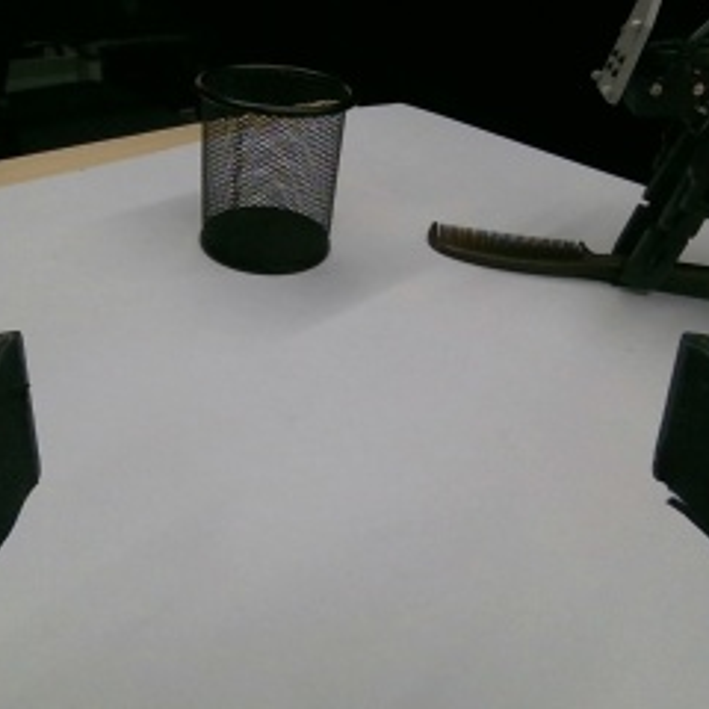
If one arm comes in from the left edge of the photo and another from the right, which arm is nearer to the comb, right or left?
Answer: Right.
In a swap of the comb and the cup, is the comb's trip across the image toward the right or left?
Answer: Left.
